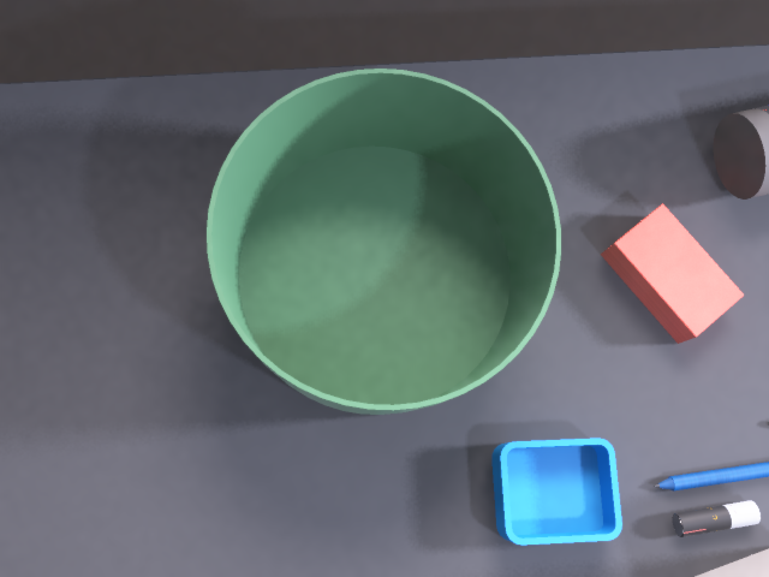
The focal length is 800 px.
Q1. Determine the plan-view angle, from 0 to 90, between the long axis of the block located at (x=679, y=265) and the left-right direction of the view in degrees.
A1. 51°

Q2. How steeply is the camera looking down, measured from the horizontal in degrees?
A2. 76°

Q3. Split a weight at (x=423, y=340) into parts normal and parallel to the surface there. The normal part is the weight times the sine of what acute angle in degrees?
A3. 90°

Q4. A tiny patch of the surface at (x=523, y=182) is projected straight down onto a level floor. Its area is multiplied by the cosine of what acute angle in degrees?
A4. 88°

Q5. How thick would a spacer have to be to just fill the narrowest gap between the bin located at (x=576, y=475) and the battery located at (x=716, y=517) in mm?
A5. 40 mm

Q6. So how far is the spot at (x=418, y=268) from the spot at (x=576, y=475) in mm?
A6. 163 mm

